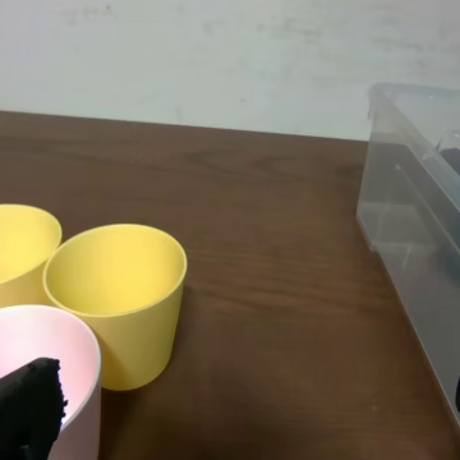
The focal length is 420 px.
Operator: In which horizontal direction in the image should the gripper be moved to line up with the yellow cup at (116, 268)?
(A) right
(B) left
Robot: (B)
Operator: Would the fingertips undershoot the yellow cup if the gripper advanced 20 cm?
(A) Yes
(B) No
Robot: (B)
